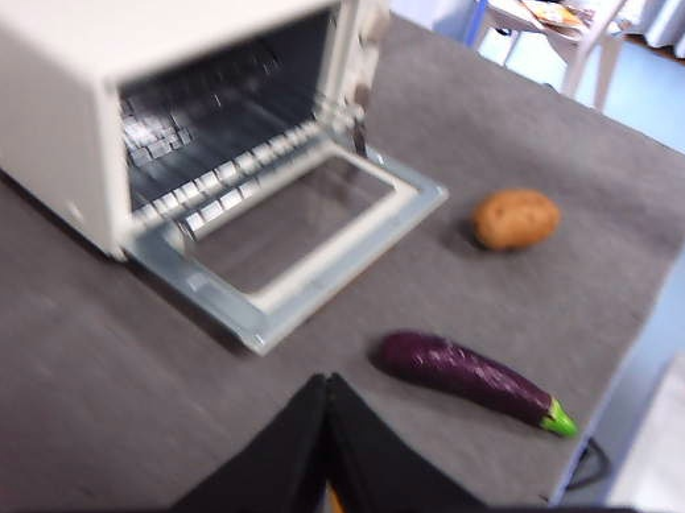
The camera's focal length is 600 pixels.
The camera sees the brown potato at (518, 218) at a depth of sixty-one centimetres.
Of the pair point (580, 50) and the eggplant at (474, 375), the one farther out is point (580, 50).
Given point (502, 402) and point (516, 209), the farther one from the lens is point (516, 209).
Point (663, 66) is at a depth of two hundred ninety-nine centimetres.
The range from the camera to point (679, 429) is fifty-two centimetres.
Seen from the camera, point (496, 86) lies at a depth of ninety centimetres.
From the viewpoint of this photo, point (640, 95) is two hundred seventy-three centimetres away.
